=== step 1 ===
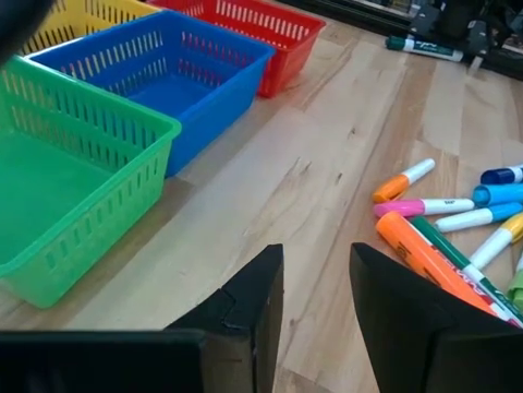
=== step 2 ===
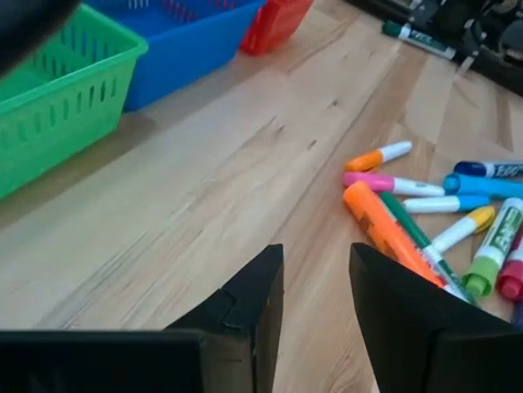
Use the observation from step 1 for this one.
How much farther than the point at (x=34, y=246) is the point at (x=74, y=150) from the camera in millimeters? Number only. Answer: 105
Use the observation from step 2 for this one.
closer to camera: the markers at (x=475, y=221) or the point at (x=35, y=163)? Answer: point at (x=35, y=163)
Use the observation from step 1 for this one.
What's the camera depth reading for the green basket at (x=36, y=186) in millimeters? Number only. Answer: 225
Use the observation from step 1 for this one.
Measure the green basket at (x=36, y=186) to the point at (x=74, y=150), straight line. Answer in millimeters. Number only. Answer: 32
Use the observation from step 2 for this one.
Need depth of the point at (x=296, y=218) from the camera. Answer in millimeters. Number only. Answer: 212
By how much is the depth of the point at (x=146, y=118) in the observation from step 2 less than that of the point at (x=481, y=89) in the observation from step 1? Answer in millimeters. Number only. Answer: 224
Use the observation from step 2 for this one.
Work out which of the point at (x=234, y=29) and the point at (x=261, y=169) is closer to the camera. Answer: point at (x=261, y=169)
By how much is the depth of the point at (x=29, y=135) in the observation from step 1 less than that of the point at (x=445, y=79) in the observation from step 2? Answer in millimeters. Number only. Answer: 206
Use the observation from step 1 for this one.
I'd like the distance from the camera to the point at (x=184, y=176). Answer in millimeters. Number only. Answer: 256
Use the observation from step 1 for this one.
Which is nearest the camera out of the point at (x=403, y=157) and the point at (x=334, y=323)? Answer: point at (x=334, y=323)
